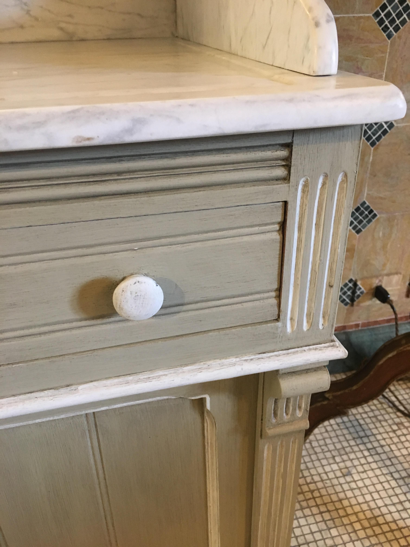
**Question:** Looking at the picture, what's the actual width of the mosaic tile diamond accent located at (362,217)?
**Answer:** 4 cm

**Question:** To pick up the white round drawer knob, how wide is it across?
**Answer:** 4 cm

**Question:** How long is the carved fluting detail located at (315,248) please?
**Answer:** 13 cm

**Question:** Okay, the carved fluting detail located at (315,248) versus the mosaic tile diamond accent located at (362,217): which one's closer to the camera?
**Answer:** the carved fluting detail

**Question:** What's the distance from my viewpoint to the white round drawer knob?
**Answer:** 51 cm

